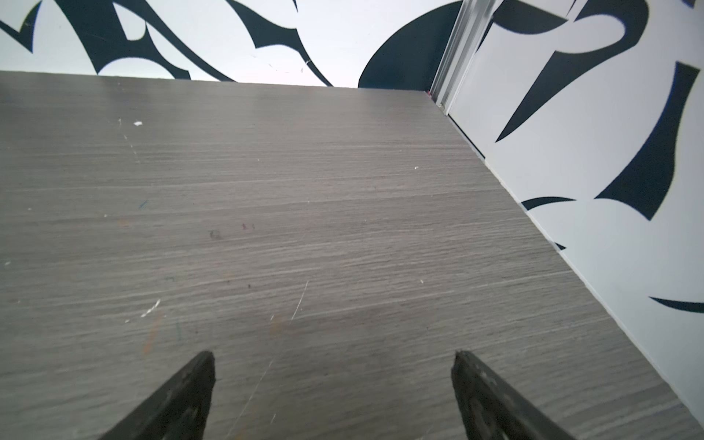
Input: Need the farther of the spot at (x=619, y=292) and the spot at (x=592, y=386) from the camera. Reply in plain English.
Output: Checking the spot at (x=619, y=292) against the spot at (x=592, y=386), the farther from the camera turns out to be the spot at (x=619, y=292).
Input: Need the farther of the spot at (x=351, y=385) and the spot at (x=240, y=288) from the camera. Reply in plain English.
Output: Checking the spot at (x=351, y=385) against the spot at (x=240, y=288), the farther from the camera turns out to be the spot at (x=240, y=288).
Input: Need the farther of the spot at (x=367, y=226) and the spot at (x=61, y=408) from the camera. Reply in plain English.
Output: Checking the spot at (x=367, y=226) against the spot at (x=61, y=408), the farther from the camera turns out to be the spot at (x=367, y=226).
Input: How far is it from the spot at (x=367, y=226) over to the spot at (x=619, y=292)? Reply in plain English.
Output: Straight-line distance, the spot at (x=367, y=226) to the spot at (x=619, y=292): 0.260 meters.
Input: Tell me how far into the scene the spot at (x=139, y=159) sits, measured from the camera. Reply in plain English.
Output: The depth of the spot at (x=139, y=159) is 0.237 meters.
Input: Work out how far the spot at (x=139, y=159) is from the spot at (x=351, y=385). Reply in plain English.
Output: The spot at (x=139, y=159) and the spot at (x=351, y=385) sit about 0.262 meters from each other.
